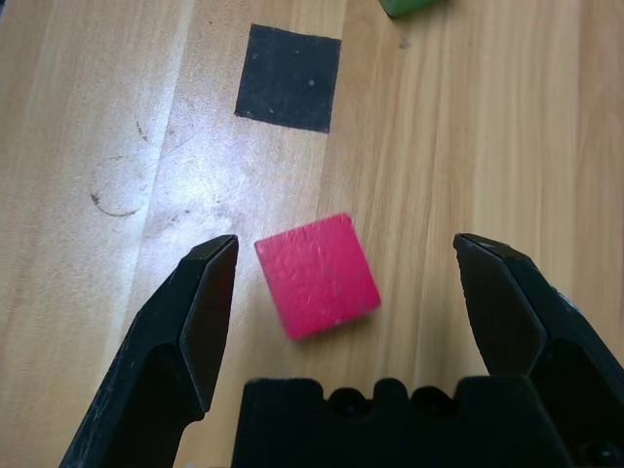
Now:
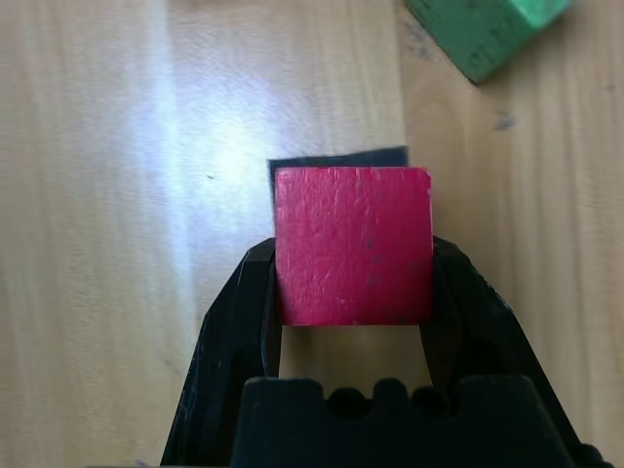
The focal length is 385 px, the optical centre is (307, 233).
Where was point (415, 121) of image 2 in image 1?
[350, 27]
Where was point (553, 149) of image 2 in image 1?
[430, 67]
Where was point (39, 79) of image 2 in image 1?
out of view
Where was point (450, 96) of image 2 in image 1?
[374, 20]
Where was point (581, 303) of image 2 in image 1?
[431, 161]
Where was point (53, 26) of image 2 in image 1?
out of view
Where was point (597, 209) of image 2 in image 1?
[450, 108]
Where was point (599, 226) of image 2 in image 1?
[450, 118]
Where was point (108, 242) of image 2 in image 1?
[125, 39]
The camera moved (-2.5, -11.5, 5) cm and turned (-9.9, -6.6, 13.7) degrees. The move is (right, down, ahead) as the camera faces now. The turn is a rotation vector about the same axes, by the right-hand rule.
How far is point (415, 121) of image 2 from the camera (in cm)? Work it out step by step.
In image 1: (350, 27)
Lens distortion: small
With the camera's turn undone = (350, 27) rotated by (9.9, 6.6, -13.7) degrees = (337, -82)
Parallax in y = -82 - 121 = -203 px
Pixels from centre = -82 - 233 = -315 px
Depth = (focal length · move down - pixels from centre · move ahead) / parallax = (385 · (-11.5) - (-315) · 5) / (-203) = (-4427.5 - (-1575)) / (-203) = -2852.5 / (-203) = 14.1 cm
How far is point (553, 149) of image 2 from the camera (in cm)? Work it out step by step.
In image 1: (430, 67)
Lens distortion: small
With the camera's turn undone = (430, 67) rotated by (9.9, 6.6, -13.7) degrees = (438, -63)
Parallax in y = -63 - 149 = -212 px
Pixels from centre = -63 - 233 = -296 px
Depth = (focal length · move down - pixels from centre · move ahead) / parallax = (385 · (-11.5) - (-296) · 5) / (-212) = (-4427.5 - (-1480)) / (-212) = -2947.5 / (-212) = 13.9 cm
